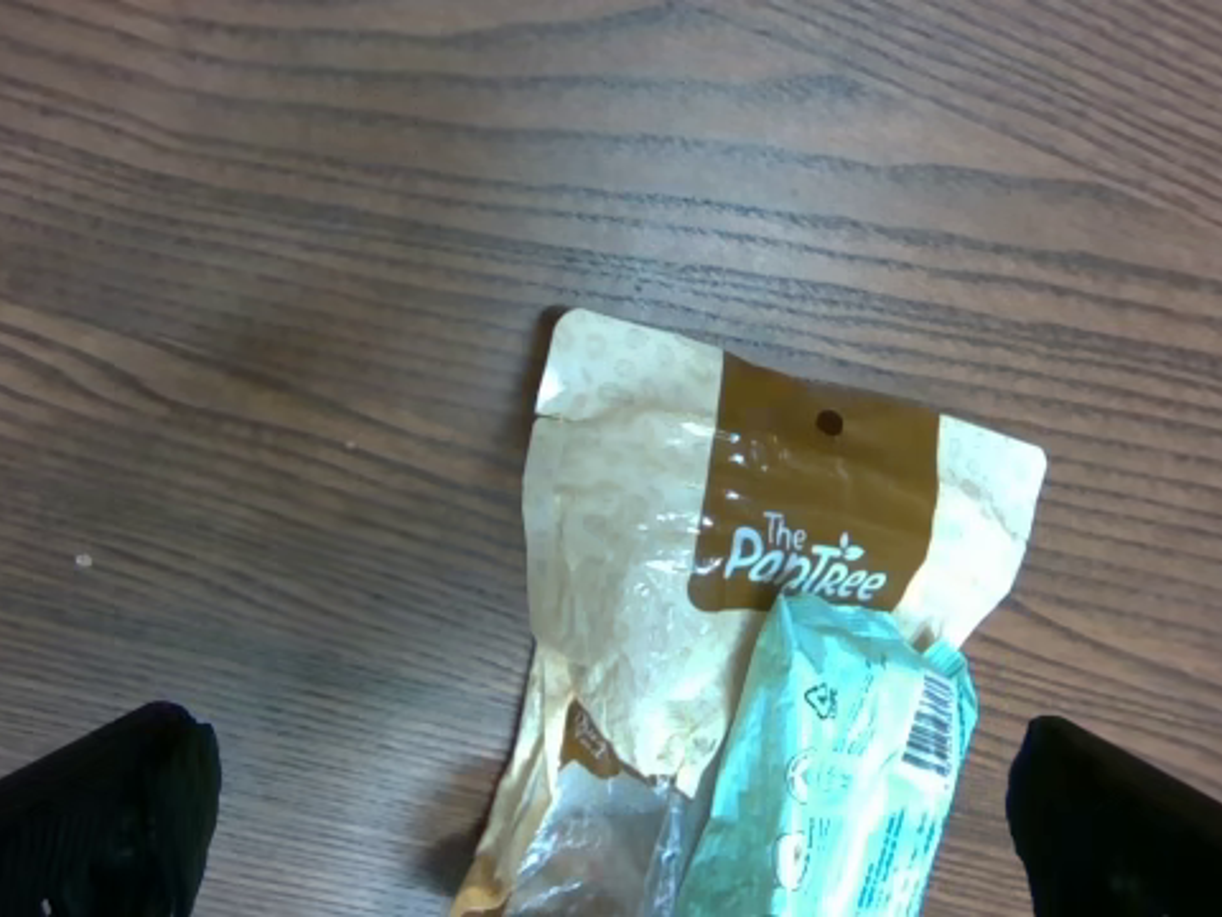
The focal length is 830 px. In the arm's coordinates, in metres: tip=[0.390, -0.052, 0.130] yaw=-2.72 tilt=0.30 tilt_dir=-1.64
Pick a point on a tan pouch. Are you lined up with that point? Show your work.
Tan pouch: pixel (737, 482)
Going straight down, the gripper lands at: (537, 516)
Offset right in the picture: about 0.048 m
Offset up in the picture: about 0.008 m
Picture right, in the arm's axes = (cos(yaw), sin(yaw)) = (cos(-2.72), sin(-2.72)) = (-0.912, -0.409)
Picture up, in the arm's axes = (-sin(yaw), cos(yaw)) = (0.409, -0.912)
Move = offset right * picture right + offset up * picture up = 0.048 * (-0.912, -0.409) + 0.008 * (0.409, -0.912) = (-0.041, -0.027) m
Target = tip + move = (0.390, -0.052) + (-0.041, -0.027) = (0.349, -0.079) m
Distance to move = sqrt((-0.041)^2 + (-0.027)^2) = 0.049 m
Lined up (within 0.02 m)? 0.049 >= 0.02, so no
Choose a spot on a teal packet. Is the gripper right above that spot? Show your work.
Teal packet: pixel (843, 752)
Going straight down, the gripper lands at: (537, 516)
Offset right in the picture: about 0.072 m
Offset up in the picture: about -0.055 m
Picture right, in the arm's axes = (cos(yaw), sin(yaw)) = (cos(-2.72), sin(-2.72)) = (-0.912, -0.409)
Picture up, in the arm's axes = (-sin(yaw), cos(yaw)) = (0.409, -0.912)
Move = offset right * picture right + offset up * picture up = 0.072 * (-0.912, -0.409) + (-0.055) * (0.409, -0.912) = (-0.088, 0.021) m
Target = tip + move = (0.390, -0.052) + (-0.088, 0.021) = (0.302, -0.031) m
Distance to move = sqrt((-0.088)^2 + 0.021^2) = 0.090 m
Lined up (within 0.02 m)? 0.090 >= 0.02, so no
